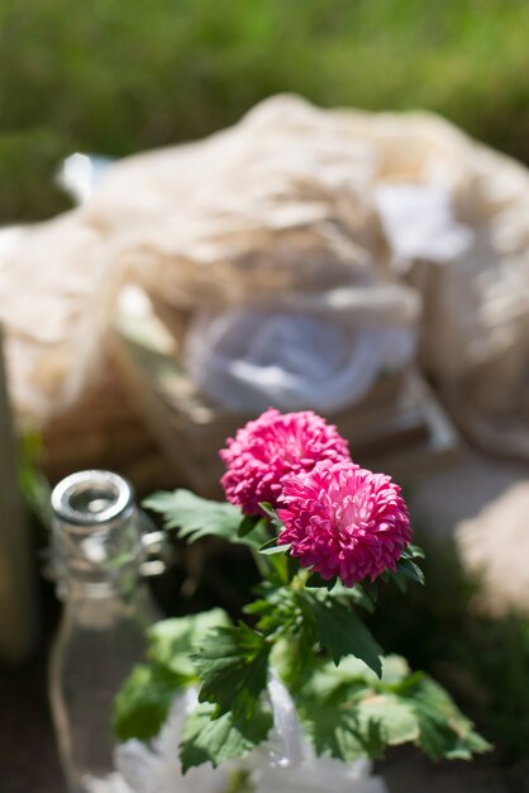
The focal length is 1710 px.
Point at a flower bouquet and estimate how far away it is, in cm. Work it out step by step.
Location: (292, 622)
Edges: (277, 789), (308, 413)
Size in pixels = √((308 − 277)² + (789 − 413)²) = 377 px
True size ≈ 15.3 cm
Distance from the camera = focal length × true size ÷ size in pixels = 1710 × 15.3 ÷ 377 = 69.4 cm
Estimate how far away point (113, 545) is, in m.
0.778
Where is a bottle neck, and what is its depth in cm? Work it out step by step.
Location: (95, 537)
Edges: (91, 471), (100, 599)
Size in pixels = √((100 − 91)² + (599 − 471)²) = 128 px
True size ≈ 5.8 cm
Distance from the camera = focal length × true size ÷ size in pixels = 1710 × 5.8 ÷ 128 = 77.5 cm
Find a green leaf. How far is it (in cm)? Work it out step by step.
Location: (196, 516)
Edges: (144, 501), (238, 527)
Size in pixels = √((238 − 144)² + (527 − 501)²) = 98 px
True size ≈ 4.1 cm
Distance from the camera = focal length × true size ÷ size in pixels = 1710 × 4.1 ÷ 98 = 71.5 cm
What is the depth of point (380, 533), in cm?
59.8
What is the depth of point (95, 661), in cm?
86.6
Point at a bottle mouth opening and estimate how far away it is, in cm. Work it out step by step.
Location: (91, 498)
Edges: (52, 502), (133, 493)
Size in pixels = √((133 − 52)² + (502 − 493)²) = 81 px
True size ≈ 3.7 cm
Distance from the camera = focal length × true size ÷ size in pixels = 1710 × 3.7 ÷ 81 = 78.1 cm
